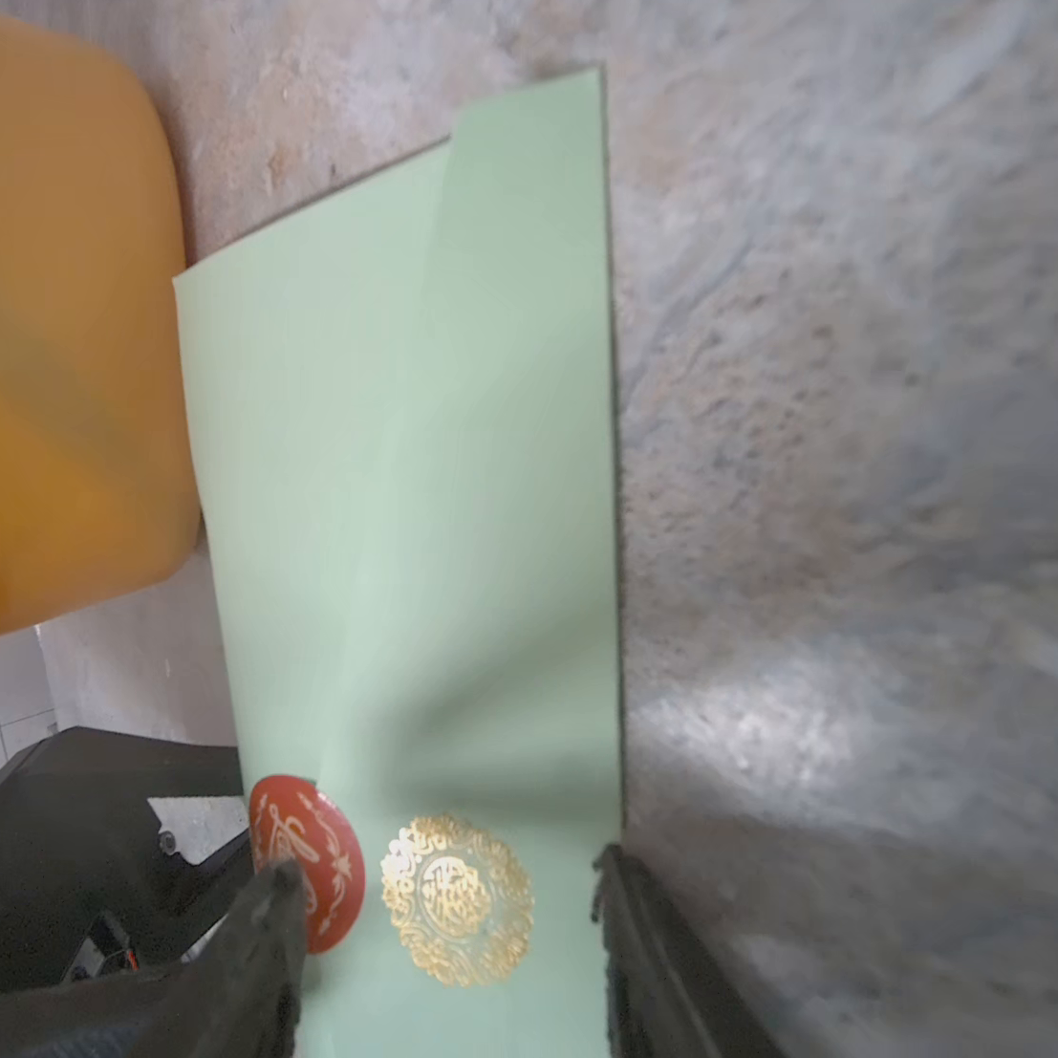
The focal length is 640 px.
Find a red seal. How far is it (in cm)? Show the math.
Pixel: (297, 825)
Opposite edges: (261, 779), (352, 924)
Apparent span = sqrt((352 - 261)**2 + (924 - 779)**2) = 171 px
Physical span ~ 3.6 cm
Depth = focal length * physical span / apparent span = 640 * 3.6 / 171 = 13.5 cm
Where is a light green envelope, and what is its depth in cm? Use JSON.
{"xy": [393, 334], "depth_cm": 10.8}
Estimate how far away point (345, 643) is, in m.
0.130
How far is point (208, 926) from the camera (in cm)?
17.9
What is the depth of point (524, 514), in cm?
9.5
